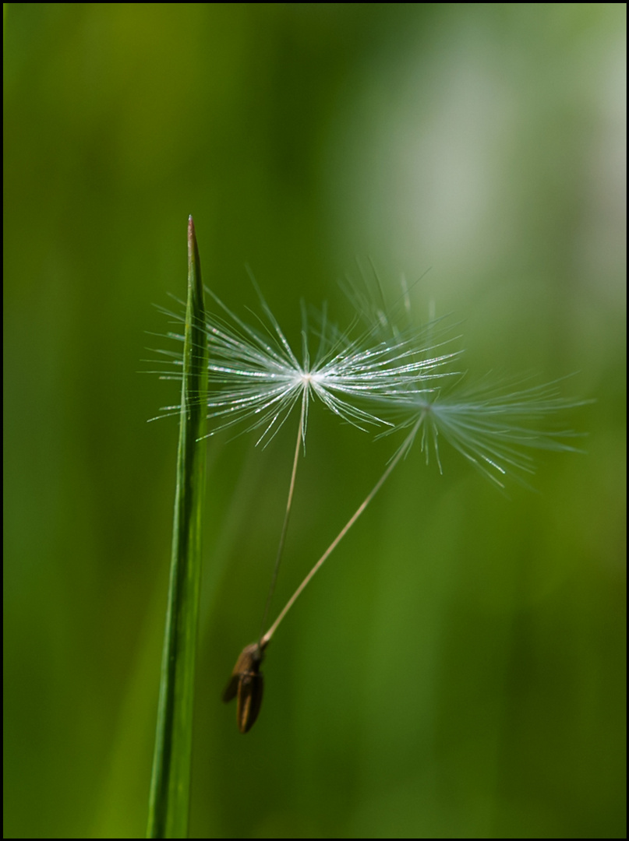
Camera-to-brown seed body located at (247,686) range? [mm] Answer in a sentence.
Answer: From where the picture was taken, the brown seed body located at (247,686) is about 42 mm away.
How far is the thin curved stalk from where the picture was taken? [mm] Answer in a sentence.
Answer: From where the picture was taken, the thin curved stalk is about 38 mm away.
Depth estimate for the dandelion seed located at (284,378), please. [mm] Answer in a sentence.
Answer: In this image, the depth of the dandelion seed located at (284,378) is roughly 46 mm.
